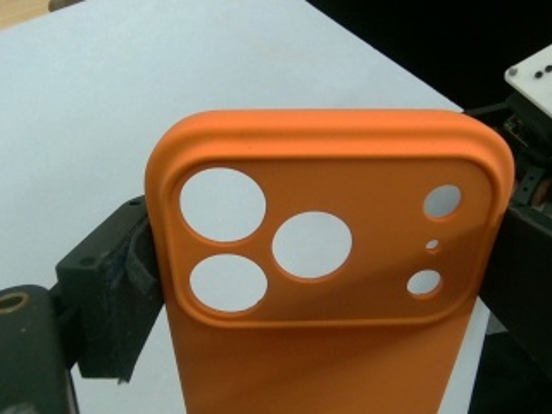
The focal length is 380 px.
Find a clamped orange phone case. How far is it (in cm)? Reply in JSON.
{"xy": [301, 225], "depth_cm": 32.3}
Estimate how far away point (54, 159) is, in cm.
28.2
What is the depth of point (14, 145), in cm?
27.8
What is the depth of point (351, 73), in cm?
46.5
